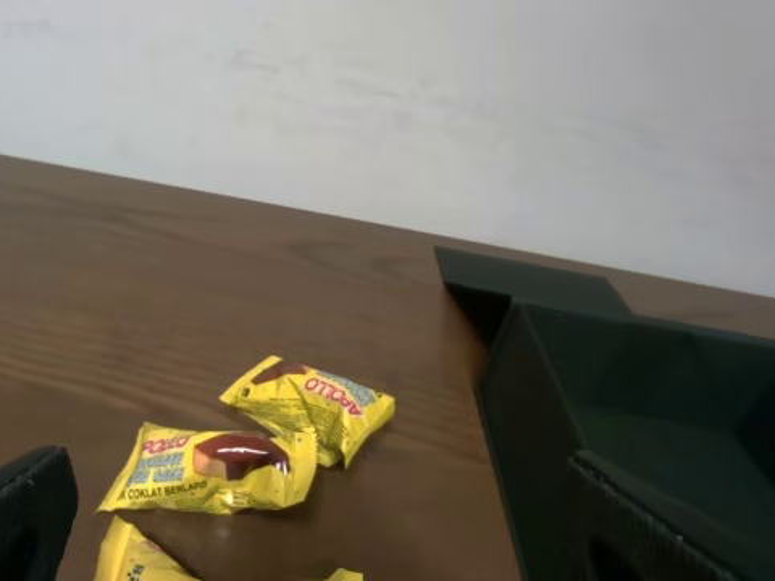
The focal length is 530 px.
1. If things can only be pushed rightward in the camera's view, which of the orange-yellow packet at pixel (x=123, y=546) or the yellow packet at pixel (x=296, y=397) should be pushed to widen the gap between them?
the yellow packet
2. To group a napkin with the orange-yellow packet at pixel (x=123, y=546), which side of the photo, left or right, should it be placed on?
left
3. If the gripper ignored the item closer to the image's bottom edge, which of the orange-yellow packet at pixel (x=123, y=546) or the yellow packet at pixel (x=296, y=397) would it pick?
the yellow packet
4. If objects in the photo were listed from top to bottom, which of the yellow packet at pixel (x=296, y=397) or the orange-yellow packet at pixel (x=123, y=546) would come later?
the orange-yellow packet
